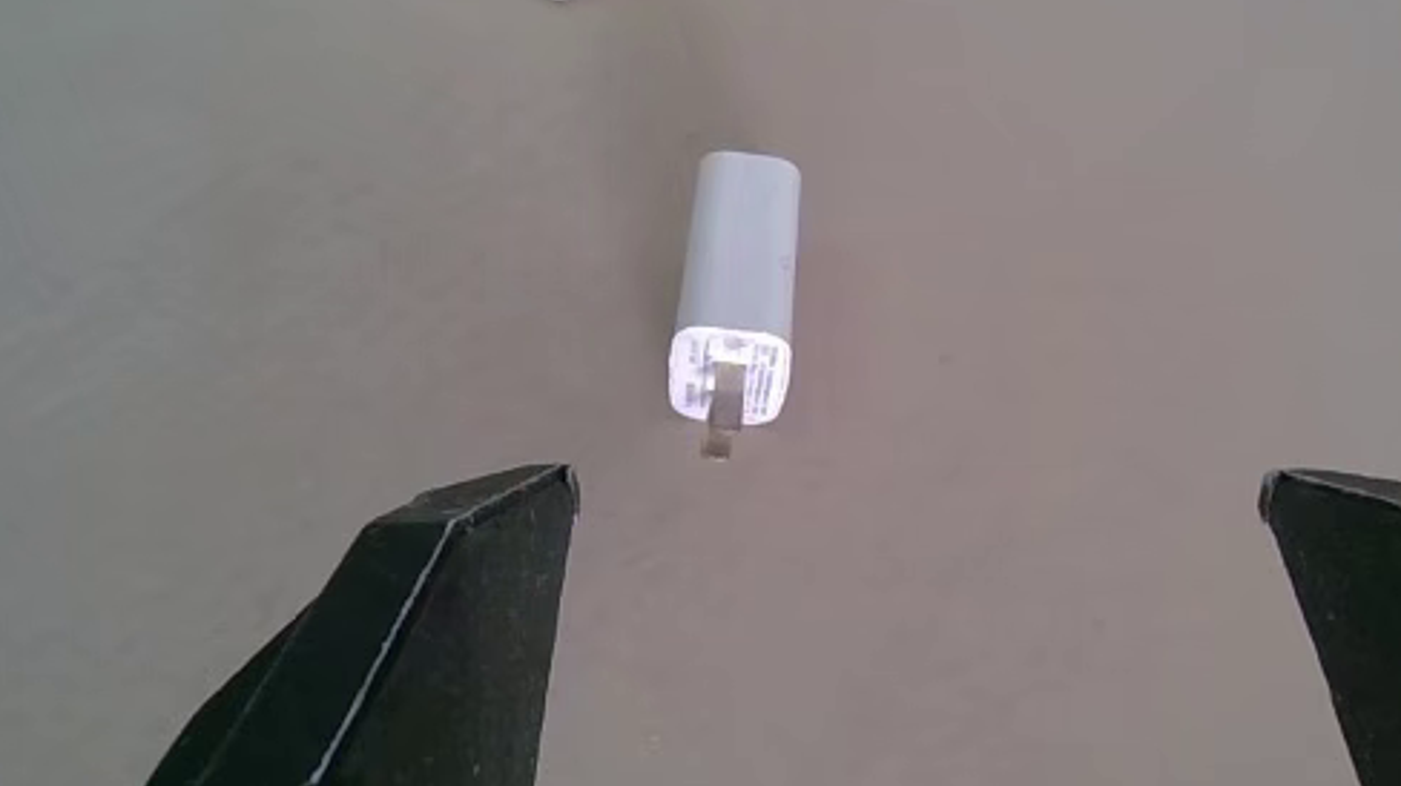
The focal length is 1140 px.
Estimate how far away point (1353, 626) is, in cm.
8.9
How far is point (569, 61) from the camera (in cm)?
30.5
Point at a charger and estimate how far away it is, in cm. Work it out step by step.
Position in the image: (736, 294)
Endpoints: (720, 454), (754, 152)
Span in the image = sqrt((754 - 720)^2 + (454 - 152)^2) = 304 px
Physical span: about 7.0 cm
Distance = focal length * physical span / span in the image = 1140 * 7.0 / 304 = 26.2 cm
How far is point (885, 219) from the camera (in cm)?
30.3
